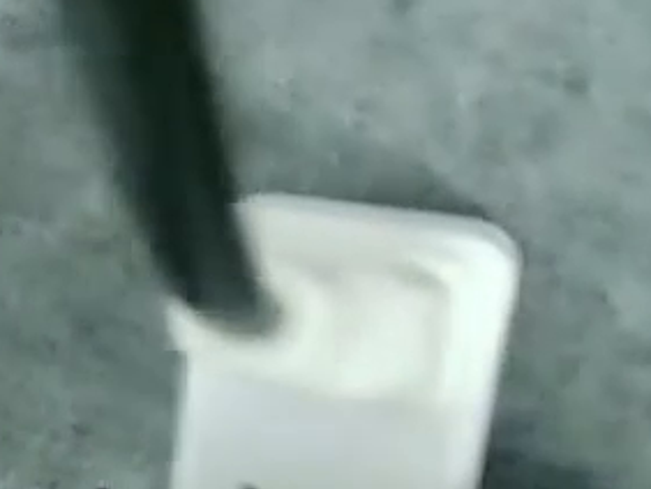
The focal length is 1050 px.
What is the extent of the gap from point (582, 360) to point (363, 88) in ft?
0.12

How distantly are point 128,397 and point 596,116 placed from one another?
58mm

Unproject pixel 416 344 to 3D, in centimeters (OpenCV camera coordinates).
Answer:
(0.9, 0.9, 10.0)

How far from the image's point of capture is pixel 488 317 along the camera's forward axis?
0.329 feet

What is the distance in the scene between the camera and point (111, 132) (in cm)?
10.9

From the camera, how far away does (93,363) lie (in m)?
0.12

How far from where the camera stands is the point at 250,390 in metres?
0.10

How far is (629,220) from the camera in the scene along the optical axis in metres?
0.11

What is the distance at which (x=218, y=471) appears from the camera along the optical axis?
0.335 ft

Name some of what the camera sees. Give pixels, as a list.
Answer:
- black cord [144, 100]

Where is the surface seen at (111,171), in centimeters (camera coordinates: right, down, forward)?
(-2.2, -0.8, 10.9)

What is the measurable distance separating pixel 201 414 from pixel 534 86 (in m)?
0.05

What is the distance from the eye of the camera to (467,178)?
0.363 ft

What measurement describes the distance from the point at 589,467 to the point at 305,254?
4.2cm

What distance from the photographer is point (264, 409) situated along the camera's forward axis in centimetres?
10.0
